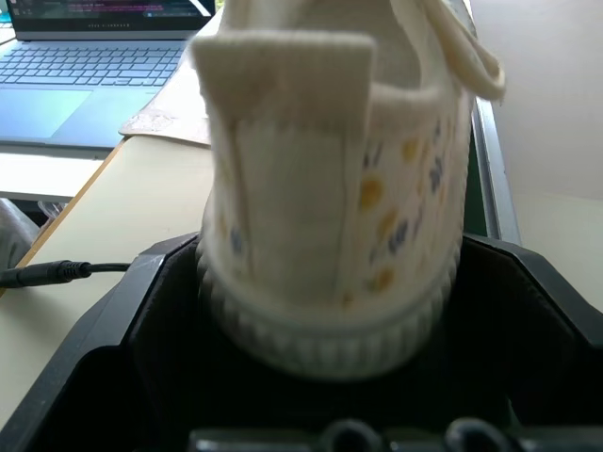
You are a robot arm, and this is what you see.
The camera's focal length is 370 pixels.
[request] Looking at this photo, what's the depth of point (x=446, y=237)?
[reply] Around 71 millimetres.
[request] Depth of point (x=199, y=253) from the viewer?
[reply] Approximately 78 millimetres.
[request] If I drew a straight line from point (x=356, y=342) to point (x=196, y=327), how long would it be?
[reply] That's roughly 35 millimetres.
[request] What distance separates point (x=456, y=84) from the camera?
[reply] Estimated at 69 millimetres.
[request] If I drew a straight line from point (x=446, y=237) to point (x=151, y=170), how long would it be?
[reply] The distance is about 202 millimetres.
[request] From where this photo was taken, how far away is point (x=527, y=251)?
[reply] 72 millimetres or so.
